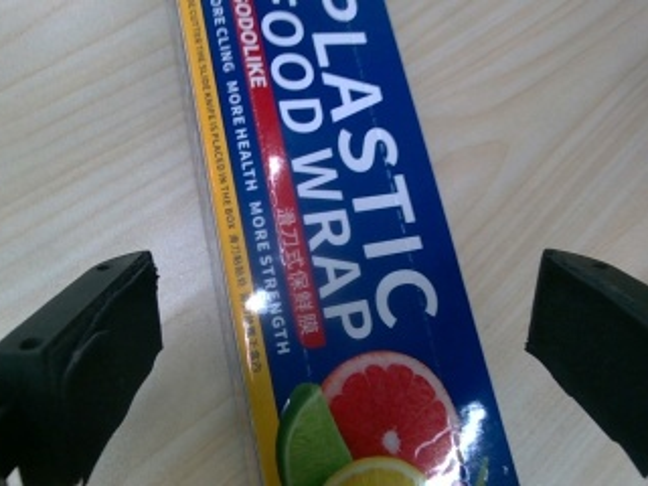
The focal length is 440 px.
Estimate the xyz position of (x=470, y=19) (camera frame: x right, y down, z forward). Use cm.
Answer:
(6.0, -9.2, 18.3)

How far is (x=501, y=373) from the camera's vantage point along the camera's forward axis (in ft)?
0.501

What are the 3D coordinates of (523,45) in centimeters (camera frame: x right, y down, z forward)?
(8.3, -8.2, 18.7)

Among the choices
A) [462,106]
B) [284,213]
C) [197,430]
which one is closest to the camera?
[284,213]

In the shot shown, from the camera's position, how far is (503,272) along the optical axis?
161mm

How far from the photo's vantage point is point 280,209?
0.294 feet

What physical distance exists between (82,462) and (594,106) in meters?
0.214

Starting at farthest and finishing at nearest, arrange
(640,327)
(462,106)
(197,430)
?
(462,106)
(197,430)
(640,327)

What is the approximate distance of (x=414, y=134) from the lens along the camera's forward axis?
10.1 cm

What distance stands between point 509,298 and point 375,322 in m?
0.090

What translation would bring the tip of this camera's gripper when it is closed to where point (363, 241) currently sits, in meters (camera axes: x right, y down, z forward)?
(0.004, -0.008, -0.022)

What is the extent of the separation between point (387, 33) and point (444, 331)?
70mm

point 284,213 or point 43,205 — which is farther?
point 43,205

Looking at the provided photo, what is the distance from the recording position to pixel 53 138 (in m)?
0.134

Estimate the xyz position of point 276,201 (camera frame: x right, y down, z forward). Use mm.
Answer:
(-10, -9, 90)

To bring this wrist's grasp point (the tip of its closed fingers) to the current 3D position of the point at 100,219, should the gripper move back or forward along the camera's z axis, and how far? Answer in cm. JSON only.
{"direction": "forward", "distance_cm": 1.8}

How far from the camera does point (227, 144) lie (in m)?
0.091

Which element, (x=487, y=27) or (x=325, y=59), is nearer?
(x=325, y=59)

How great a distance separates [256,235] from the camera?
0.288 ft

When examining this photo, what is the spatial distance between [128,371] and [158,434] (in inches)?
2.23

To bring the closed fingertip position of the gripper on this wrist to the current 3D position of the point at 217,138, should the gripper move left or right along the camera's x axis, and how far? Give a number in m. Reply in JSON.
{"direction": "left", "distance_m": 0.026}

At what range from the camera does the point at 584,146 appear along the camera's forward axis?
0.182 meters

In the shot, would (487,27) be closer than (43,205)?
No

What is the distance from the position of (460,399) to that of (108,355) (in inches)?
2.64

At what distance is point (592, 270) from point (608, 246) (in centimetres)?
11.0

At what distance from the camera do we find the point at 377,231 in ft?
0.306

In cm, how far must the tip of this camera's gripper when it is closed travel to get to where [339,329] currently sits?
2.9
